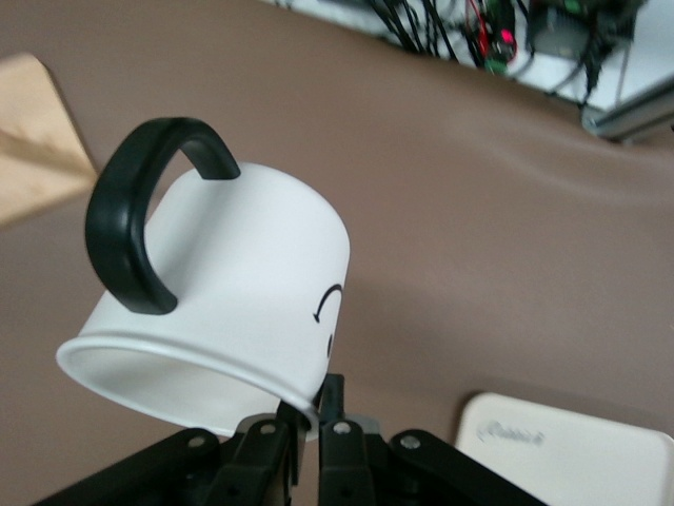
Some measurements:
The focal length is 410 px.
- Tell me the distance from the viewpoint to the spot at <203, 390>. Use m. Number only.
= 0.186
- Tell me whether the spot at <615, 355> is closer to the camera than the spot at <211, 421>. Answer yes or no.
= No.
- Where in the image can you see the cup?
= <237, 290>
